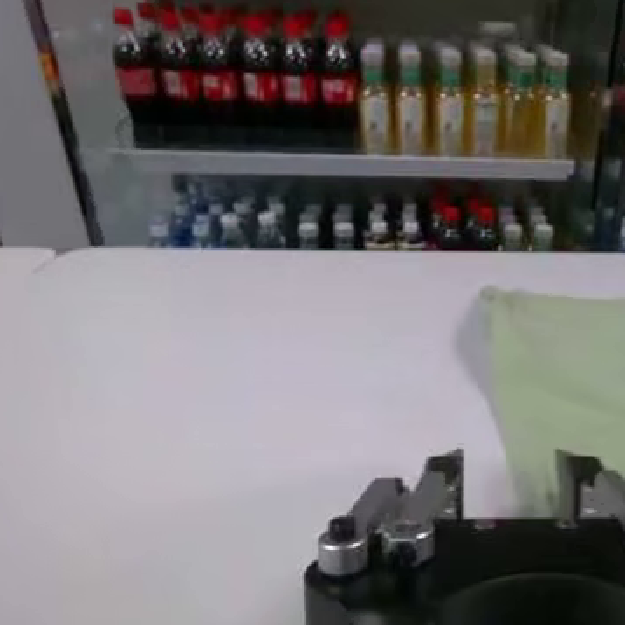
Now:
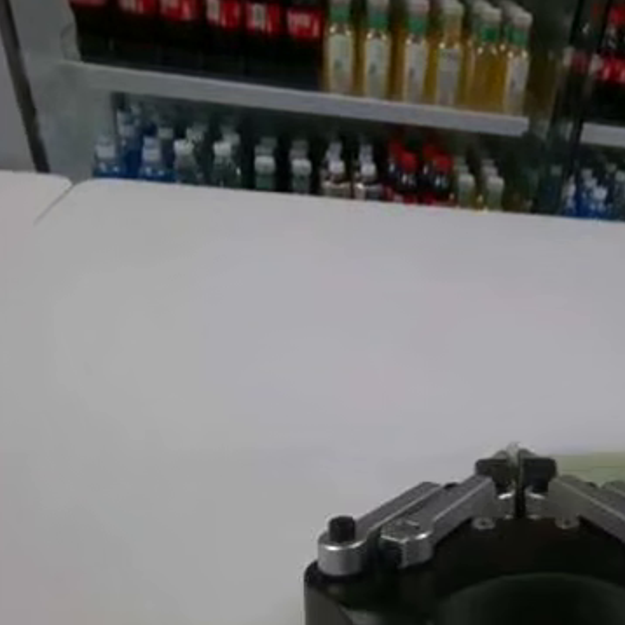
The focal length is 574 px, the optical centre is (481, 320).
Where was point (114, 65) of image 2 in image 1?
[164, 149]
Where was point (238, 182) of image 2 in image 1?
[283, 250]
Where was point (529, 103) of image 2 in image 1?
[573, 145]
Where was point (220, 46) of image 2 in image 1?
[260, 120]
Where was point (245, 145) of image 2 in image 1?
[289, 213]
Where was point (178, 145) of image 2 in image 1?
[226, 219]
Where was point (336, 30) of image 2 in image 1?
[370, 92]
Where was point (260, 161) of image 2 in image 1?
[304, 227]
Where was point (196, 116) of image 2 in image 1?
[246, 190]
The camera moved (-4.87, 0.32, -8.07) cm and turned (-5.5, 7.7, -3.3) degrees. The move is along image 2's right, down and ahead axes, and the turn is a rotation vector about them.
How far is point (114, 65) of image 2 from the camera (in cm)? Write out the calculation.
Same point in image 1: (164, 149)
Lens distortion: small
Corrected for the turn = (164, 149) rotated by (5.5, -7.7, 3.3) degrees = (53, 45)
Parallax in x = 53 − 114 = -61 px
Pixels from centre = 53 − 481 = -428 px
Depth = (focal length × move right − pixels from centre × move ahead) ÷ parallax = (574 × (-4.87) − (-428) × (-8.07)) ÷ (-61) = (-2795.38 − 3453.96) ÷ (-61) = -6249.34 ÷ (-61) = 102.4 cm
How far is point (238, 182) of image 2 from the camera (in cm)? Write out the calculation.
Same point in image 1: (283, 250)
Lens distortion: small
Corrected for the turn = (283, 250) rotated by (5.5, -7.7, 3.3) degrees = (194, 173)
Parallax in x = 194 − 238 = -44 px
Pixels from centre = 194 − 481 = -287 px
Depth = (focal length × move right − pixels from centre × move ahead) ÷ parallax = (574 × (-4.87) − (-287) × (-8.07)) ÷ (-44) = (-2795.38 − 2316.09) ÷ (-44) = -5111.47 ÷ (-44) = 116.2 cm
